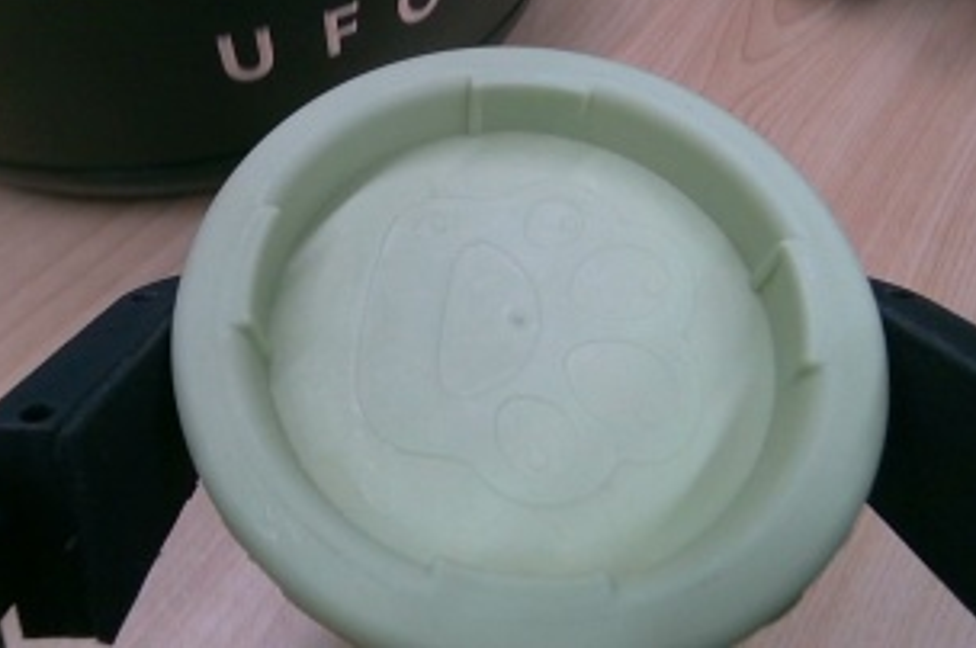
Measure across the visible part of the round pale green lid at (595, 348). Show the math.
Real size ≈ 7.6 cm
Opposite edges: (174, 348), (881, 348)
Size in the image = 881 - 174 = 707 px
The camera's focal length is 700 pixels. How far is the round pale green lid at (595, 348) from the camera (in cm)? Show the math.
Distance from the camera = focal length × real size / size in the image = 700 × 7.6 / 707 = 7.5 cm
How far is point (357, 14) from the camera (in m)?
0.178
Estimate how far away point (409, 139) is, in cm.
9.4
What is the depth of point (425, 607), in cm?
6.0
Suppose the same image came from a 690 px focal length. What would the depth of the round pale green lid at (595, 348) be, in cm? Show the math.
Distance from the camera = focal length × real size / size in the image = 690 × 7.6 / 707 = 7.4 cm
